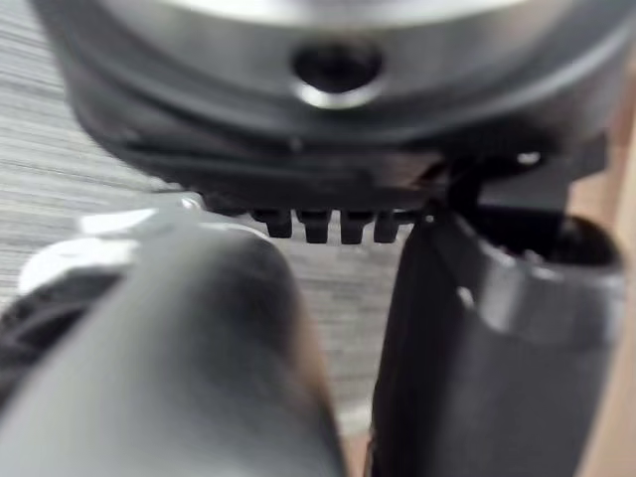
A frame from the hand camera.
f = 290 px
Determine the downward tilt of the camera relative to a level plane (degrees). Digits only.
61
